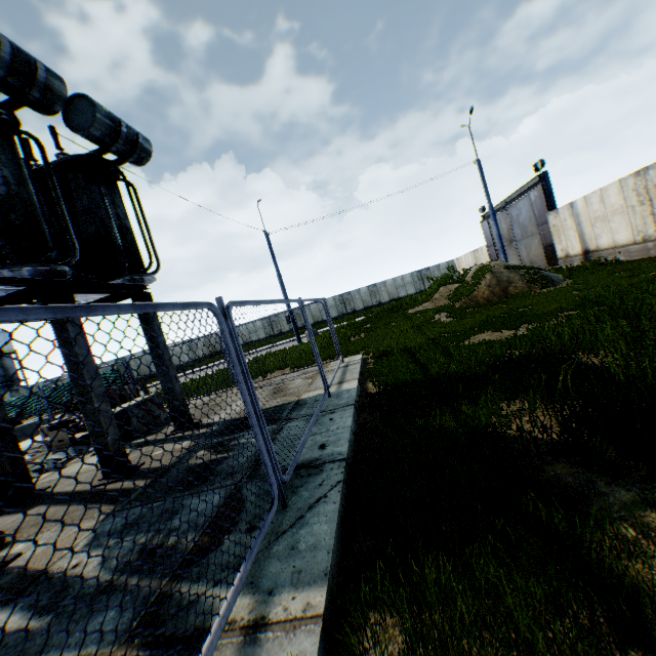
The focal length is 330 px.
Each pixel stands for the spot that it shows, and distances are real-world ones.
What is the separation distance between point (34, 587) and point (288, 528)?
2673 mm

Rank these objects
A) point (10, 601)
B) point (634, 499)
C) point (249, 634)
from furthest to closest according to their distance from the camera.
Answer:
point (10, 601) → point (634, 499) → point (249, 634)

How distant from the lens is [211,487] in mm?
4320

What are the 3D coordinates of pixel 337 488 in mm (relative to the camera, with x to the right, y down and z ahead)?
(101, 1658, 3391)

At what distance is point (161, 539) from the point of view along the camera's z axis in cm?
343

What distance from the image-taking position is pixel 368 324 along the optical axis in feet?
60.1

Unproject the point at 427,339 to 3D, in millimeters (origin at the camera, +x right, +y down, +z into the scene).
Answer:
(3037, 358, 9969)

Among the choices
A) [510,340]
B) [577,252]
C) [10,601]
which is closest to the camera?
[10,601]

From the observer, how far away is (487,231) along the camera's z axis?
3022 cm

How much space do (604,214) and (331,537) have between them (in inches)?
790

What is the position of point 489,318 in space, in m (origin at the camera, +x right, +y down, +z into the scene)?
(4.84, -0.29, 9.83)

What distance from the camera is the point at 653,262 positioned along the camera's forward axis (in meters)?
12.0

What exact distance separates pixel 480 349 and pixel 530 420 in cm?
357

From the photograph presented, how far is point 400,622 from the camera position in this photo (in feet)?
6.63

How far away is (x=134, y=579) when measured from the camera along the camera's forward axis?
291 cm

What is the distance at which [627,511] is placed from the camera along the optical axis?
2.31 m

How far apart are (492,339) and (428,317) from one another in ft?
12.0

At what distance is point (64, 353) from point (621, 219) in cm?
2090

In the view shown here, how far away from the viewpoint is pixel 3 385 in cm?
4650

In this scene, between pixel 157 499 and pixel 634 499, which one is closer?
pixel 634 499

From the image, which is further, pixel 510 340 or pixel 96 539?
pixel 510 340

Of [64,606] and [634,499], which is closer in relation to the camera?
[634,499]

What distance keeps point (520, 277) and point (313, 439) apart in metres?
14.3
